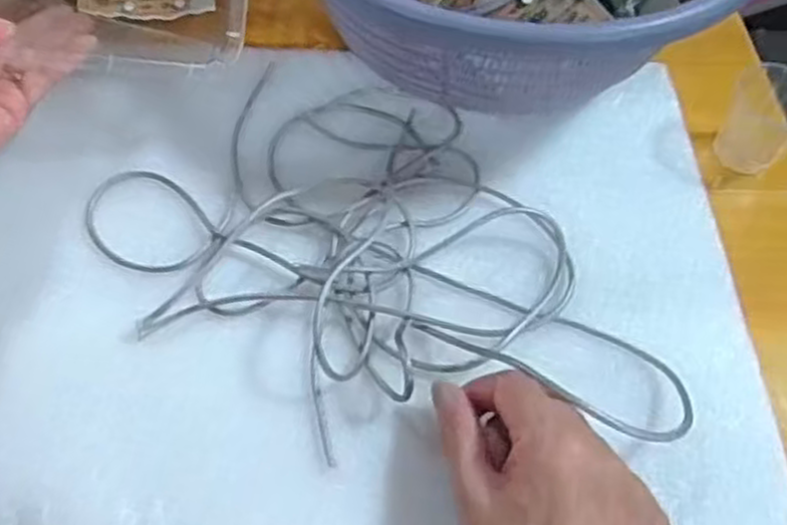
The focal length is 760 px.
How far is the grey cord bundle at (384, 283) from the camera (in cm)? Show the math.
Edges: (272, 65), (614, 430)
True span ≈ 27.7 cm
Apparent span = √((614 - 272)² + (430 - 65)²) = 500 px
Depth = focal length · true span / apparent span = 760 · 27.7 / 500 = 42.1 cm
